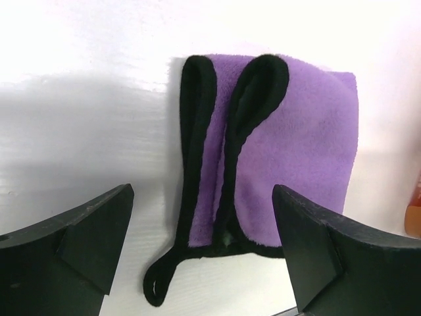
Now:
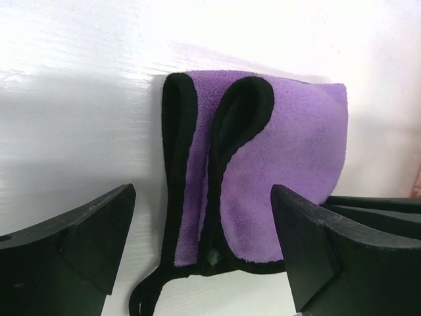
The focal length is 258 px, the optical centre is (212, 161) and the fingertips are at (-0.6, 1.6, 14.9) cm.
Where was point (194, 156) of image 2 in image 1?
[211, 137]
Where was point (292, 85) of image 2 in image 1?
[305, 65]
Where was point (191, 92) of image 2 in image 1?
[211, 73]
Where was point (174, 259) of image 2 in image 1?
[188, 240]
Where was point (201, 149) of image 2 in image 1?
[218, 130]
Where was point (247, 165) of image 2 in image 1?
[261, 149]
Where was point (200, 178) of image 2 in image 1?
[215, 160]
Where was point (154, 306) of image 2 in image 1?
[167, 285]
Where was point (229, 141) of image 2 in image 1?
[245, 121]
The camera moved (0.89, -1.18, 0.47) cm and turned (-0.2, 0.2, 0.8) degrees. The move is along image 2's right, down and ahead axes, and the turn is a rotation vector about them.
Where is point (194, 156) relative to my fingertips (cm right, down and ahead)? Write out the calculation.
Same point in image 1: (211, 137)
Lens distortion: small
Corrected for the turn = (211, 137) rotated by (0.2, -0.2, -0.8) degrees = (210, 136)
Shift in y = 136 - 156 = -20 px
Pixels from centre = 136 - 161 = -25 px
Depth = (focal length * move down - pixels from centre * move ahead) / shift = (258 * (-1.18) - (-25) * 0.47) / (-20) = (-304.44 - (-11.75)) / (-20) = -292.69 / (-20) = 14.6 cm
Right of the camera = (x - centre x) * depth / focal length = (194 - 212) * 14.6 / 258 = -1.0 cm
Down from the camera = (y - centre y) * depth / focal length = (156 - 161) * 14.6 / 258 = -0.3 cm
Offset = (right, down, depth) - fingertips = (-1.0, -0.3, 14.6) - (-0.6, 1.6, 14.9) = (-0.4, -1.9, -0.3) cm
Would the fingertips close on that exact spot? maybe
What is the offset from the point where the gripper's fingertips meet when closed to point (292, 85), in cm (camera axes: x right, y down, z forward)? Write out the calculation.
Same point in image 1: (305, 65)
Lens distortion: too large to triangulate
Estimated depth ≈ 16.8 cm
Right of the camera = (x - centre x) * depth / focal length = (292 - 212) * 16.8 / 258 = 5.2 cm
Down from the camera = (y - centre y) * depth / focal length = (85 - 161) * 16.8 / 258 = -4.9 cm
Offset = (right, down, depth) - fingertips = (5.2, -4.9, 16.8) - (-0.6, 1.6, 14.9) = (5.8, -6.5, 1.9) cm
Would the fingertips close on that exact spot? no
